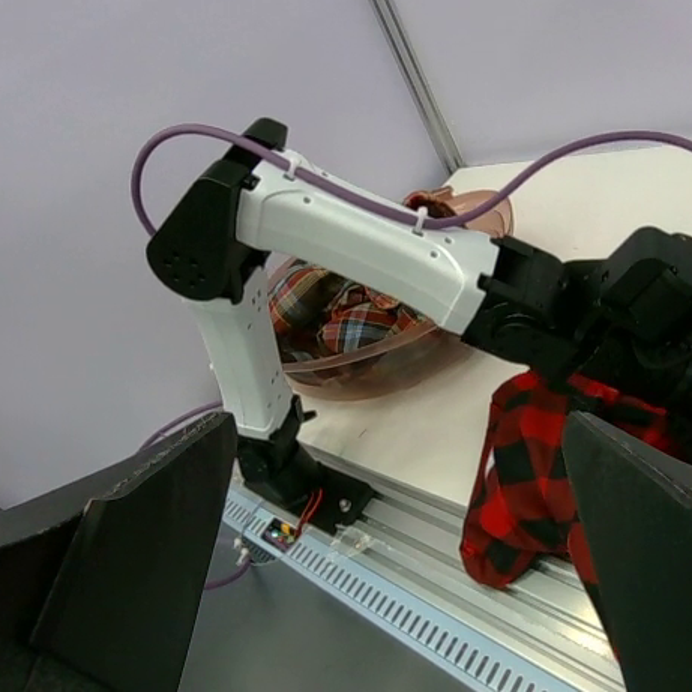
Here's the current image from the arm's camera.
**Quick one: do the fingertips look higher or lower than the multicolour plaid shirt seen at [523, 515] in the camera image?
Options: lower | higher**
higher

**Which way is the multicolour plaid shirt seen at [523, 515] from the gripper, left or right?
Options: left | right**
right

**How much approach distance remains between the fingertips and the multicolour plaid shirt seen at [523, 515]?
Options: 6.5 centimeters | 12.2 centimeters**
12.2 centimeters

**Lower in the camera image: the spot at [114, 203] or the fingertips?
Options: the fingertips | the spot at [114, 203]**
the fingertips

